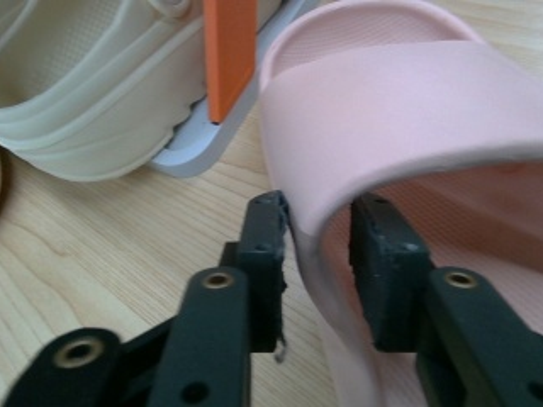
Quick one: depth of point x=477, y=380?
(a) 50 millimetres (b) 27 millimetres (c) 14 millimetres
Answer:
a
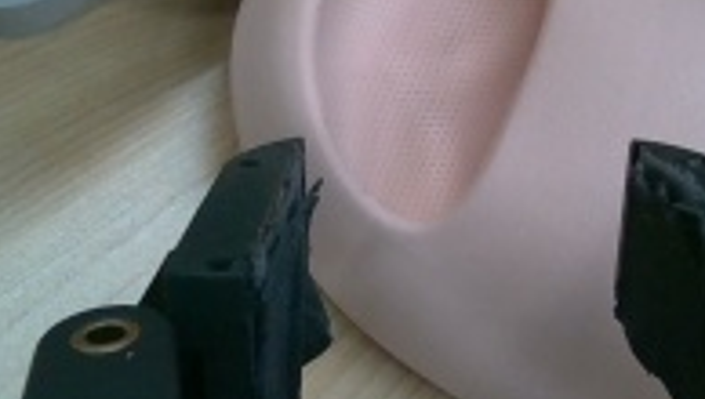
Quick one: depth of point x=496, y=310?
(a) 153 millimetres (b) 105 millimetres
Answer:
a
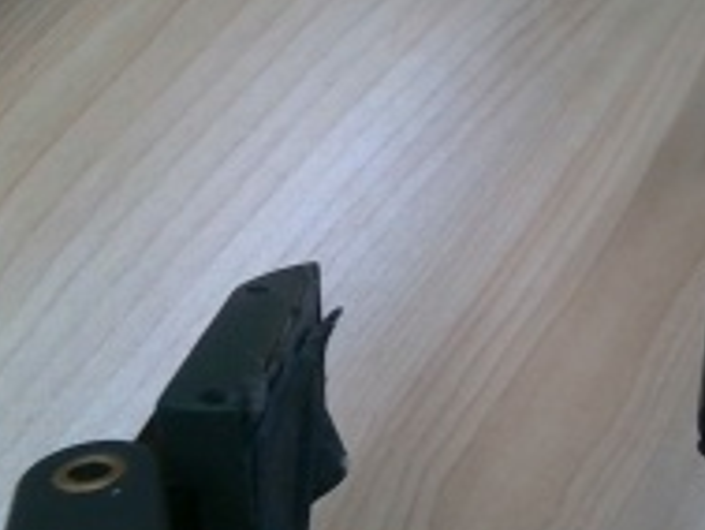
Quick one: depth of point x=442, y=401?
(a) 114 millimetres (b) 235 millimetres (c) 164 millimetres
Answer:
c
